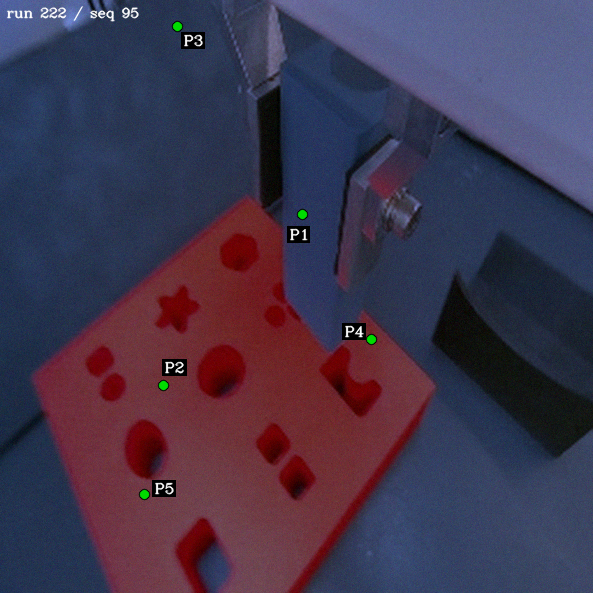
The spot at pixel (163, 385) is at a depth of 285 mm.
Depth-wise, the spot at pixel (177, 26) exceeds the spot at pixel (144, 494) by 127 mm.
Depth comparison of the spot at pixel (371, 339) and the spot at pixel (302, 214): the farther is the spot at pixel (371, 339).
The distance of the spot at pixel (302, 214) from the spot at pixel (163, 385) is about 185 mm.
